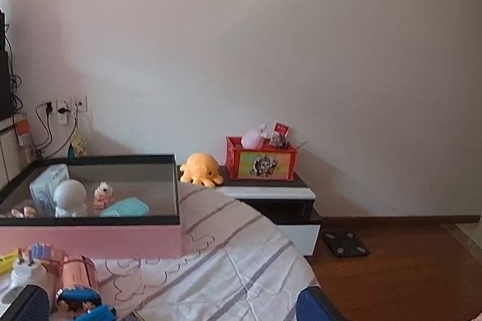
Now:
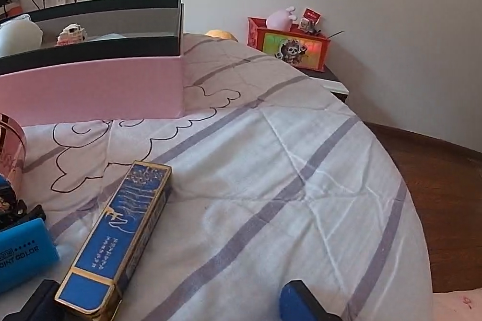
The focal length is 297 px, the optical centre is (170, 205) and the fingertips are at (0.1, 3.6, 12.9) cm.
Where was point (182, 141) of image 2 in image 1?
[182, 273]
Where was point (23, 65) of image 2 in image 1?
[84, 223]
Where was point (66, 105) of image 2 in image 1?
[111, 249]
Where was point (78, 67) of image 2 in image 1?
[119, 229]
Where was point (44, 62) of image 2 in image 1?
[97, 223]
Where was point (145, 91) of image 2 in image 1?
[160, 244]
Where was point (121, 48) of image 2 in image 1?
[147, 221]
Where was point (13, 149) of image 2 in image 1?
[93, 276]
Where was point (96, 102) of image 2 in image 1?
[129, 248]
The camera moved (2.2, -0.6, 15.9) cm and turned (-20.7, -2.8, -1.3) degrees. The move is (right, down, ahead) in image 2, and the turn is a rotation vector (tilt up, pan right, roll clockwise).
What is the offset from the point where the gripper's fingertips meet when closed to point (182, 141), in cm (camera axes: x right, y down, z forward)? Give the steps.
In image 1: (182, 273)
Lens distortion: too large to triangulate
Depth by eye ~ 17.9 cm
Right of the camera ~ 0.8 cm
Down from the camera ~ -4.0 cm
From the fingertips = (right, down, depth) - fingertips = (0.8, -4.0, 17.9) - (0.1, 3.6, 12.9) = (0.7, -7.6, 5.0) cm
Between the fingers? no
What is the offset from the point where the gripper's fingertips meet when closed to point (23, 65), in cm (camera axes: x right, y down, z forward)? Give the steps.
In image 1: (84, 223)
Lens distortion: too large to triangulate
Depth by eye ~ 17.1 cm
Right of the camera ~ -10.2 cm
Down from the camera ~ -9.8 cm
From the fingertips = (right, down, depth) - fingertips = (-10.2, -9.8, 17.1) - (0.1, 3.6, 12.9) = (-10.3, -13.4, 4.2) cm
Between the fingers? no
